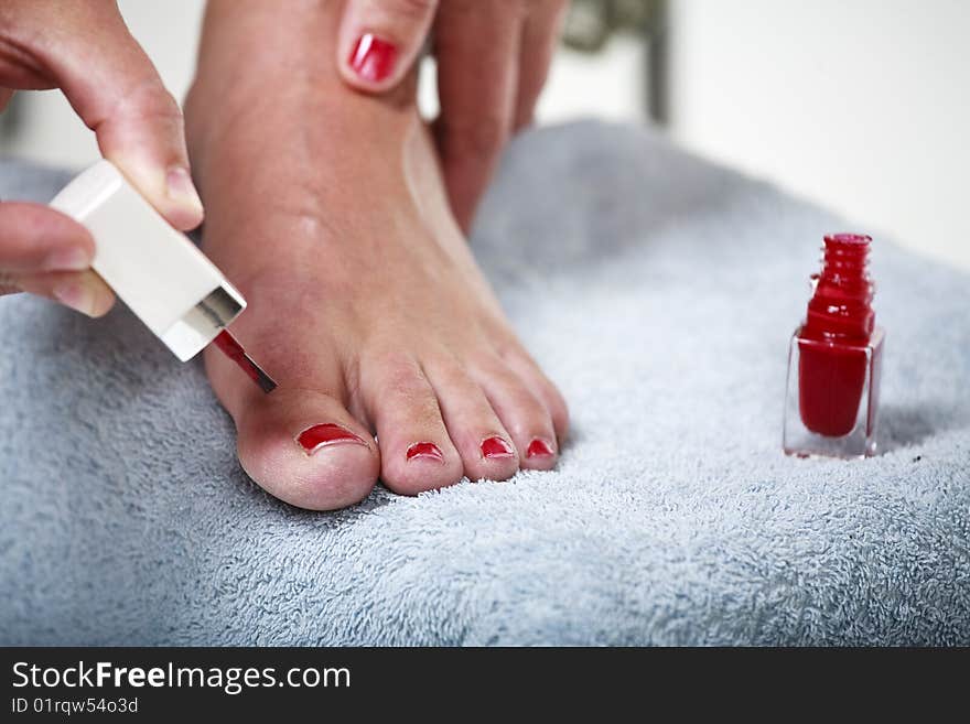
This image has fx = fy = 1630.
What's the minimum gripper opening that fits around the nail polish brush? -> 1.5 centimeters
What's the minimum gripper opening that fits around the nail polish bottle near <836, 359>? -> 1.9 centimeters
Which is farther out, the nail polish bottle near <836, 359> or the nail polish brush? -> The nail polish bottle is farther.
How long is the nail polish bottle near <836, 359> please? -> 4.7 centimeters.
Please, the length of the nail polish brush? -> Looks like 4.9 centimeters.
